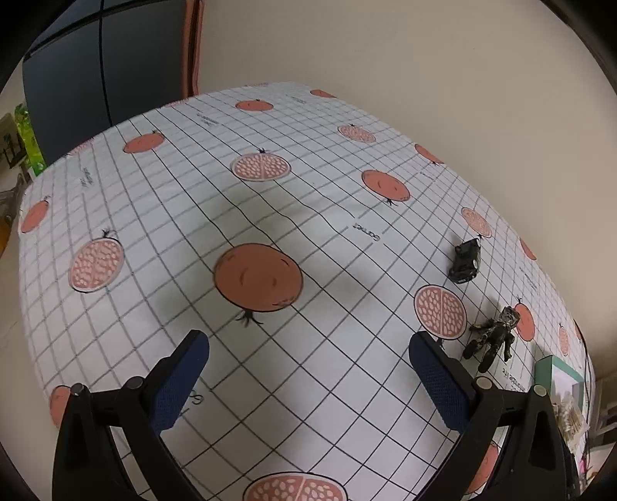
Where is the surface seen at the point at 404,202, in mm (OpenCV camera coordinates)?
(127, -81, 283)

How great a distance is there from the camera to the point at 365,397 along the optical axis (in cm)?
15.1

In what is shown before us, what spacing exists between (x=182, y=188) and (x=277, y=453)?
0.844 ft

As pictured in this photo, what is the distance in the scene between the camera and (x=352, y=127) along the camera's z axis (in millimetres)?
381

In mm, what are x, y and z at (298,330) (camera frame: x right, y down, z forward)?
(-7, 48, 170)

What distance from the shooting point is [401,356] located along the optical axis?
6.83 inches

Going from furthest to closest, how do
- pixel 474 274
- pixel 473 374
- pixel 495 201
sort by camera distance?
1. pixel 495 201
2. pixel 474 274
3. pixel 473 374

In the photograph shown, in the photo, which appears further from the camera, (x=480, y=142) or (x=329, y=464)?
(x=480, y=142)

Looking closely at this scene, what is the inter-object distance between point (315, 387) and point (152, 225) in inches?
7.91

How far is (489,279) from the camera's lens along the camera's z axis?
24.8 cm

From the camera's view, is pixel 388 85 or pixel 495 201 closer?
pixel 495 201

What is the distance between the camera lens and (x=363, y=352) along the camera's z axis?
6.69 inches

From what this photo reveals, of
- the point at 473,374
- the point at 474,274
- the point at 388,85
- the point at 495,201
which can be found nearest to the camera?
the point at 473,374

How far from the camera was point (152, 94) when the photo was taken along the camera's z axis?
2.592 feet

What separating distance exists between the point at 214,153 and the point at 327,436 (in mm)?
320

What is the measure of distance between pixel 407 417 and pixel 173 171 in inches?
13.45

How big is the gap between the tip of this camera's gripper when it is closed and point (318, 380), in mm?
52

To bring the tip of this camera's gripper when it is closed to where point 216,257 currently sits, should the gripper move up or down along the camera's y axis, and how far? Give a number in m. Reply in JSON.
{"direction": "up", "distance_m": 0.042}

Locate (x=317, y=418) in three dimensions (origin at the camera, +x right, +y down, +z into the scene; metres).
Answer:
(0.007, 0.105, 0.138)

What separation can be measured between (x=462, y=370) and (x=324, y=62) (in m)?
0.701

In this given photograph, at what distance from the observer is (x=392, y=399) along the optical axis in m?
0.153

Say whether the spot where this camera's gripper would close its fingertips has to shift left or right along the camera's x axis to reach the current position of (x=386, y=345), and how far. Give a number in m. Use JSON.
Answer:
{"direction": "right", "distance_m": 0.064}

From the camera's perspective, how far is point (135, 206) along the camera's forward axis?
0.641 ft

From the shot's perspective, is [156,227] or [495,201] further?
[495,201]

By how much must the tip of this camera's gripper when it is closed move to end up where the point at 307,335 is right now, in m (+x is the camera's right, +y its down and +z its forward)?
(0.000, 0.017, 0.039)

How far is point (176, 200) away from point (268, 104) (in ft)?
1.001

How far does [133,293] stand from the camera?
15.3 centimetres
